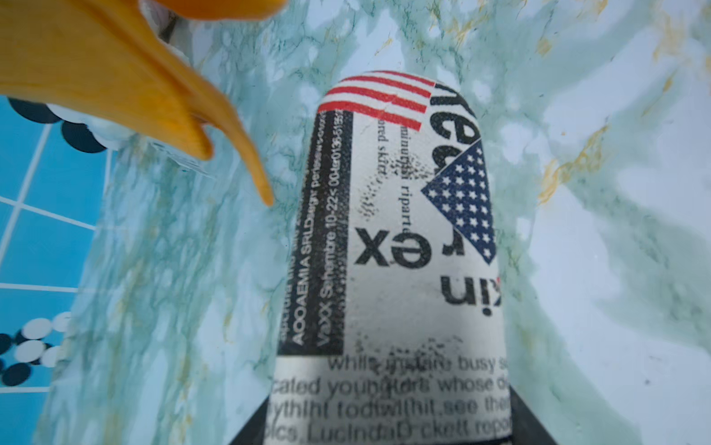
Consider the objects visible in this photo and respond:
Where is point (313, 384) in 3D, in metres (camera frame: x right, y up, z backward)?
(-0.008, -0.032, -0.065)

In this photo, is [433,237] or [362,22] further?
[362,22]

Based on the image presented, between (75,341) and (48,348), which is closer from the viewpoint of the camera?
(75,341)

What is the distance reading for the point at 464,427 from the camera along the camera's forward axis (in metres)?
0.064

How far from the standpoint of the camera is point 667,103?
116mm

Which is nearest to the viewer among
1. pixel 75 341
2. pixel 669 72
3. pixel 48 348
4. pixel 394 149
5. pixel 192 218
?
pixel 394 149

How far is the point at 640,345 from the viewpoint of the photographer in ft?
0.342

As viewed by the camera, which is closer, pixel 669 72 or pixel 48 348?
pixel 669 72

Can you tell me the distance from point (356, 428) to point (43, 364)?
58.1cm

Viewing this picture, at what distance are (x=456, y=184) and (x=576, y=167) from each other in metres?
0.087

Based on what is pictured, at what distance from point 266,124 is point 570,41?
23.8 cm

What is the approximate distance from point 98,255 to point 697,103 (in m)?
0.570

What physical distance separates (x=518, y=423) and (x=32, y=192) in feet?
2.086

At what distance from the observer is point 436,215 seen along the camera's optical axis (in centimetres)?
8.1

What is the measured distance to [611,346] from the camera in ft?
0.358

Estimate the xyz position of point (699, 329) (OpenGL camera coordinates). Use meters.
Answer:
(0.123, -0.036, -0.096)

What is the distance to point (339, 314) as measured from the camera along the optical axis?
7.0 centimetres

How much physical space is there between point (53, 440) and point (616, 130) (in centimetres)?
56.7

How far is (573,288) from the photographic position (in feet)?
0.397

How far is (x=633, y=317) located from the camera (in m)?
0.107

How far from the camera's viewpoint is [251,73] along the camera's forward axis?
327 mm

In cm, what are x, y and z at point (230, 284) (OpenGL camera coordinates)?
(-9.9, -4.7, -25.7)

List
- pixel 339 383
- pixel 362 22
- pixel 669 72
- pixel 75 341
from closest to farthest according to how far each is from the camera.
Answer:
pixel 339 383, pixel 669 72, pixel 362 22, pixel 75 341
